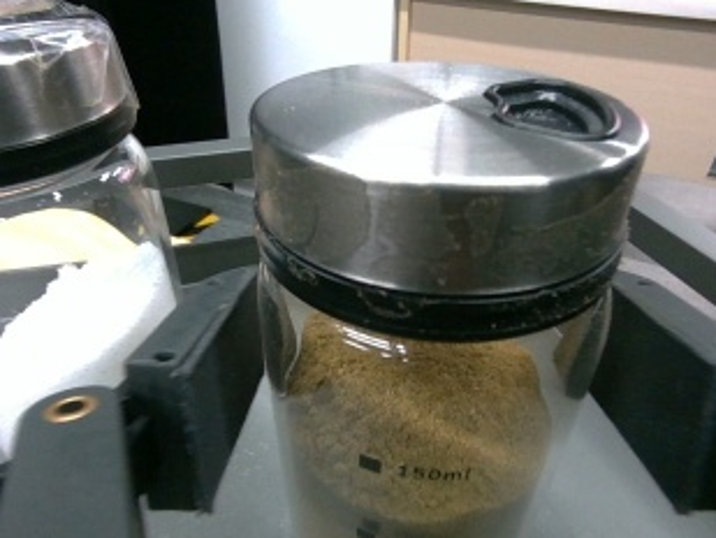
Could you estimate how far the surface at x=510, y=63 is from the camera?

1.35 m

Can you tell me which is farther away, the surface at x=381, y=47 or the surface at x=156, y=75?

The surface at x=381, y=47

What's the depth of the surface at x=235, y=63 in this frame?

1.73 m

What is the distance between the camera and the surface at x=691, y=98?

1.20 m

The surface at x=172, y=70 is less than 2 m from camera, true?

Yes

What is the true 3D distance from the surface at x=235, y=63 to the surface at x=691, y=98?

1.38 m

